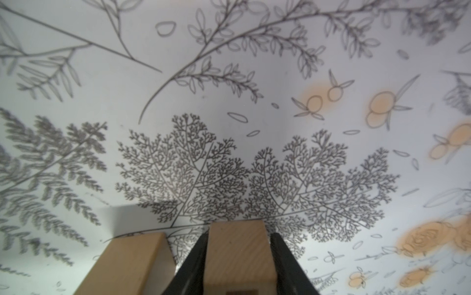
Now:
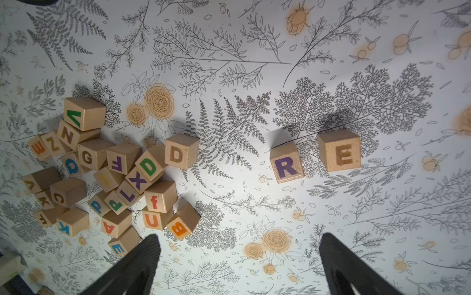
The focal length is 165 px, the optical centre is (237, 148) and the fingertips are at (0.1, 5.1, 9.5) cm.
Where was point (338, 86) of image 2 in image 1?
[260, 154]
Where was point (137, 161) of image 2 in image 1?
out of view
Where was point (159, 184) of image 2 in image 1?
out of view
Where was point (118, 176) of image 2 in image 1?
out of view
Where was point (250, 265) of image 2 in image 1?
out of view
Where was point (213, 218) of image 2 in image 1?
out of view
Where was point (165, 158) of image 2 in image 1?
out of view
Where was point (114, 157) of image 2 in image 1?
out of view
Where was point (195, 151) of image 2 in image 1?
out of view
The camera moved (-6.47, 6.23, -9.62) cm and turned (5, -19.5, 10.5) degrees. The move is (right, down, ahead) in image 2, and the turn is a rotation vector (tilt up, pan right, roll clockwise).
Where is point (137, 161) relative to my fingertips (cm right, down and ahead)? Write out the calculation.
In image 1: out of view, so can't triangulate
Estimated depth ≈ 20.7 cm
Right of the camera = (x - centre x) * depth / focal length = (137 - 237) * 20.7 / 165 = -12.5 cm
Down from the camera = (y - centre y) * depth / focal length = (161 - 148) * 20.7 / 165 = 1.6 cm
Offset = (right, down, depth) - fingertips = (-12.5, 1.6, 20.7) - (0.1, 5.1, 9.5) = (-12.6, -3.5, 11.2) cm
Between the fingers? no
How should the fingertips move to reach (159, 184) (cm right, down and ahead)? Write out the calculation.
In image 1: out of view, so can't triangulate
Estimated depth ≈ 23.6 cm
Right of the camera ≈ -11.2 cm
Down from the camera ≈ 4.7 cm
Offset = (right, down, depth) - fingertips = (-11.2, 4.7, 23.6) - (0.1, 5.1, 9.5) = (-11.3, -0.4, 14.1) cm
Between the fingers? no
